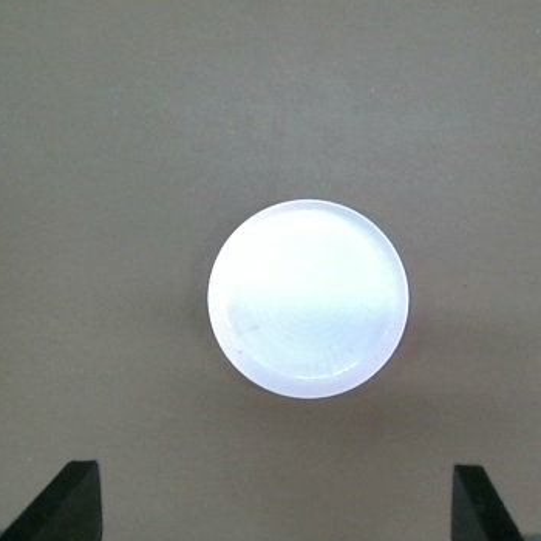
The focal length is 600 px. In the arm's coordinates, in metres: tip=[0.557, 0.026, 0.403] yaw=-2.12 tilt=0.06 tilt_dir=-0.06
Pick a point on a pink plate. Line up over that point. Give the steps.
Pink plate: at (308, 297)
Going straight down, the gripper lands at: (319, 298)
Offset right in the image ≈ -0.010 m
Offset up in the image ≈ 0.001 m
Image right, in the arm's axes = (cos(yaw), sin(yaw)) = (cos(-2.12), sin(-2.12)) = (-0.522, -0.853)
Image up, in the arm's axes = (-sin(yaw), cos(yaw)) = (0.853, -0.522)
Move = offset right * image right + offset up * image up = -0.010 * (-0.522, -0.853) + 0.001 * (0.853, -0.522) = (0.006, 0.008) m
New position = tip + move = (0.557, 0.026) + (0.006, 0.008) = (0.563, 0.034) m
Distance to move = sqrt(0.006^2 + 0.008^2) = 0.010 m
Already lined up (within 0.02 m)? 0.010 < 0.02, so yes
